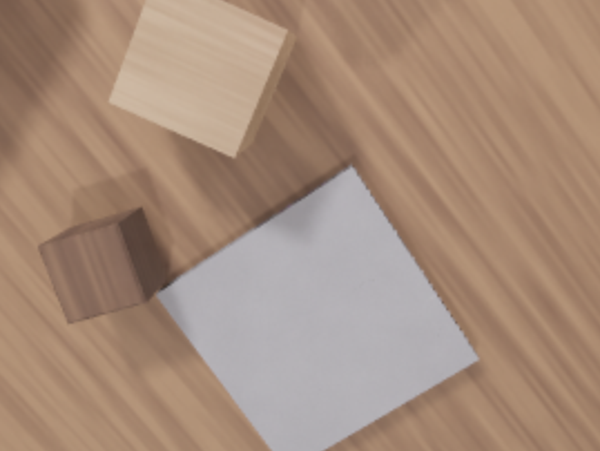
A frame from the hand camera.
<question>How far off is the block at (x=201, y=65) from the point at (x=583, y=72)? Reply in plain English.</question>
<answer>approx 13.5 cm</answer>
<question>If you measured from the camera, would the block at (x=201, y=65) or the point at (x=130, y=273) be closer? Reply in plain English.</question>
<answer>It looks like the block at (x=201, y=65) is nearer.</answer>
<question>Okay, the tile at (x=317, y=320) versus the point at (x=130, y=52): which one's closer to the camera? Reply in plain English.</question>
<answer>the point at (x=130, y=52)</answer>
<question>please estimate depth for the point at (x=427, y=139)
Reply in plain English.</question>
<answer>Roughly 24.0 cm from the viewpoint.</answer>
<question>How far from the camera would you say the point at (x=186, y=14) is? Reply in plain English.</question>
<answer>19.5 cm or so.</answer>
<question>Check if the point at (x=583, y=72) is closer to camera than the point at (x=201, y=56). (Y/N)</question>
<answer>N</answer>
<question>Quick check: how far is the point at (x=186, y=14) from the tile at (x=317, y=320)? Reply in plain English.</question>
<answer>Looks like 12.1 cm.</answer>
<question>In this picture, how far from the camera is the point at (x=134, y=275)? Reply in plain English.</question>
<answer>Estimated at 22.9 cm.</answer>
